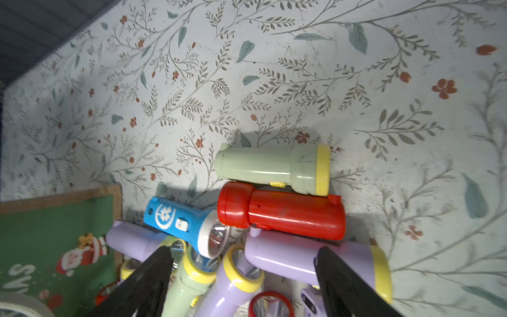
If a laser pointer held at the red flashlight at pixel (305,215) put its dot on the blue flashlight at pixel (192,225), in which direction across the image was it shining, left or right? Left
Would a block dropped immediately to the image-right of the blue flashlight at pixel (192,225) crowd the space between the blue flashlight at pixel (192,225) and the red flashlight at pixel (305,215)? Yes
